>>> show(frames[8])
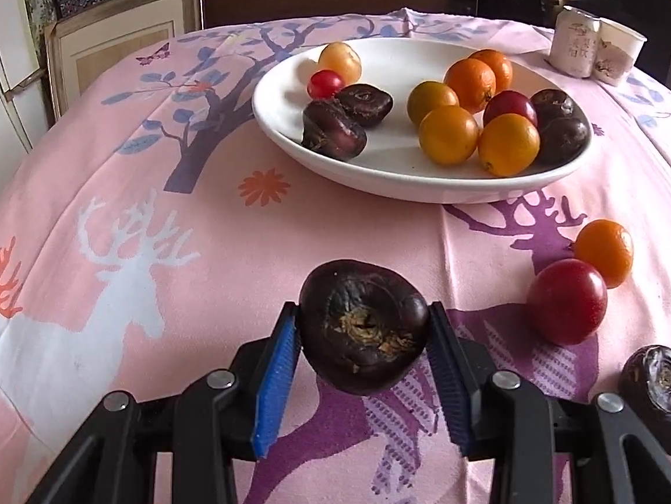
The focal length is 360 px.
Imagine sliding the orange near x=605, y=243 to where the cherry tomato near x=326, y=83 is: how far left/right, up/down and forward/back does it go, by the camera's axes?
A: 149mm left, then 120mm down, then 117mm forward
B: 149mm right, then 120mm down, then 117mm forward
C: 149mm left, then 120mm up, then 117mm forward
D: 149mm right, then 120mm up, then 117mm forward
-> C: 149mm left, then 120mm up, then 117mm forward
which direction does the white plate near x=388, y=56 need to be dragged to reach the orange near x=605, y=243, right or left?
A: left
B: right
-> B: right
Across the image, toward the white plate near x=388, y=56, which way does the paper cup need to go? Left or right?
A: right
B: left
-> B: left
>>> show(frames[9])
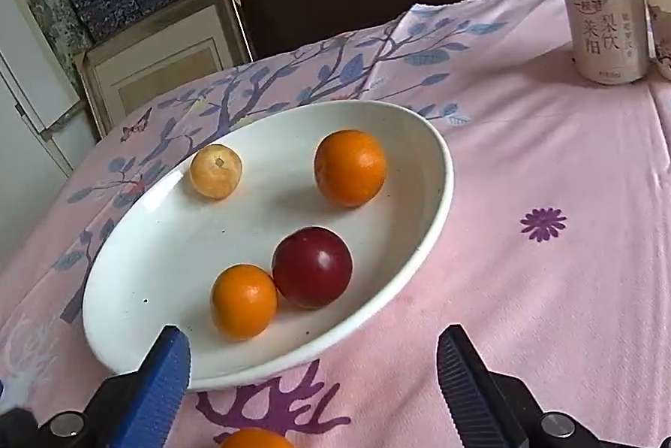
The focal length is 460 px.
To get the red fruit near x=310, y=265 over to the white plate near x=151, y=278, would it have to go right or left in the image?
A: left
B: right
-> A: left
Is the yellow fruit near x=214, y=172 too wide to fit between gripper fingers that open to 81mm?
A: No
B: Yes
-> A: No
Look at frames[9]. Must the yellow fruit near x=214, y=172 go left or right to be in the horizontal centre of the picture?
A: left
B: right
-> B: right
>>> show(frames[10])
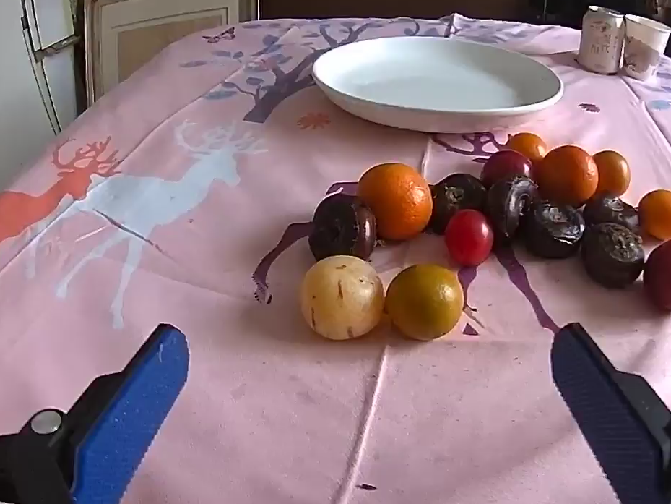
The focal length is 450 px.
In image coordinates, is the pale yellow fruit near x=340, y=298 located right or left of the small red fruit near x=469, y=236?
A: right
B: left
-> B: left
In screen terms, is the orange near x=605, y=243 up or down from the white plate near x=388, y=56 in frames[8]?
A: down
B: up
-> A: down
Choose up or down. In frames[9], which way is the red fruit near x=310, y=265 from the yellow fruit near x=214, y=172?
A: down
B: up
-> A: down
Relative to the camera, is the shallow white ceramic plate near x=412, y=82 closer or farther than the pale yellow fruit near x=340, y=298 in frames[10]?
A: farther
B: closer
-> A: farther
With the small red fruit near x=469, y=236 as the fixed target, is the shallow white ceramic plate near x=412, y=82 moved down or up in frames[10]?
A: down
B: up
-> A: down
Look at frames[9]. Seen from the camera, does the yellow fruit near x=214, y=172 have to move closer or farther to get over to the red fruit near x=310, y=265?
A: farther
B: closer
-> B: closer
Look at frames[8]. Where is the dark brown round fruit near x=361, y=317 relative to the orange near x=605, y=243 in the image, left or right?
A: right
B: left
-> B: left
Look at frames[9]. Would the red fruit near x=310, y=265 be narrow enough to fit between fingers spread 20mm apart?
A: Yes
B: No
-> B: No
